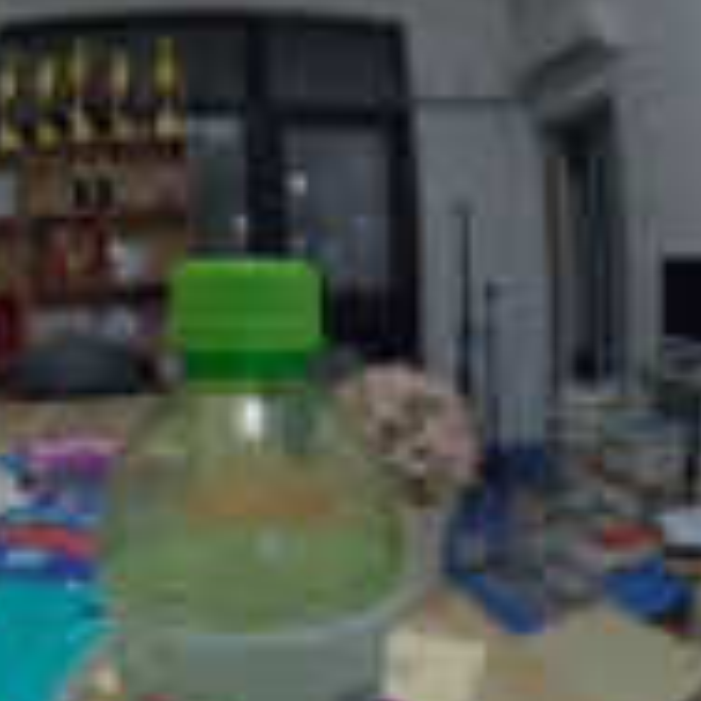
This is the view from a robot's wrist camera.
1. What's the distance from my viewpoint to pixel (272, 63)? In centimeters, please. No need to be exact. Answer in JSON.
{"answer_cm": 357}
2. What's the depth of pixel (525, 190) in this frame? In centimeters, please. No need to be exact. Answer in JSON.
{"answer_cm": 397}
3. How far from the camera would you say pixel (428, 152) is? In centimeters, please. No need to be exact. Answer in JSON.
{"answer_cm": 379}
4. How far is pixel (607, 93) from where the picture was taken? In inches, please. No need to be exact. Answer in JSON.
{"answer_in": 124}
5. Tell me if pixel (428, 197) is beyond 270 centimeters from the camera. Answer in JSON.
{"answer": true}
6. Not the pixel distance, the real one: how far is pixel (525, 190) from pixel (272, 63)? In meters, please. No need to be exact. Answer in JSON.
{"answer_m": 1.72}
